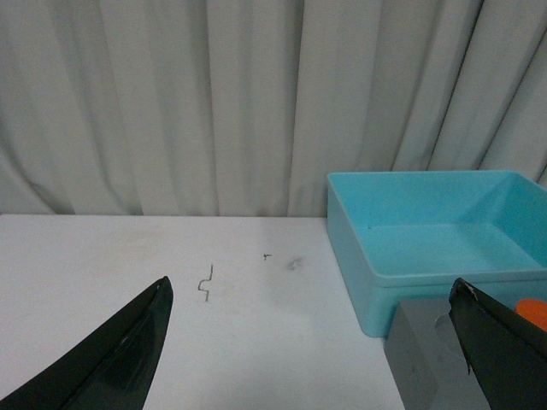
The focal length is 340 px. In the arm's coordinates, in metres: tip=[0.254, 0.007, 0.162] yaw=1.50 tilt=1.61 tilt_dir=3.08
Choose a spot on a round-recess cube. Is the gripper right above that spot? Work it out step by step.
Round-recess cube: at (423, 360)
Going straight down, the gripper lands: below the picture
Gap right in the picture ≈ 0.123 m
Gap up in the picture ≈ 0.113 m
Picture right, in the arm's axes = (cos(yaw), sin(yaw)) = (cos(1.50), sin(1.50)) = (0.071, 0.997)
Picture up, in the arm's axes = (-sin(yaw), cos(yaw)) = (-0.997, 0.071)
Move = gap right × picture right + gap up × picture up = 0.123 × (0.071, 0.997) + 0.113 × (-0.997, 0.071) = (-0.104, 0.131) m
New position = tip + move = (0.254, 0.007) + (-0.104, 0.131) = (0.150, 0.138) m
Length of the move = √((-0.104)² + 0.131²) = 0.167 m
Lined up (within 0.02 m)? 0.167 ≥ 0.02, so no
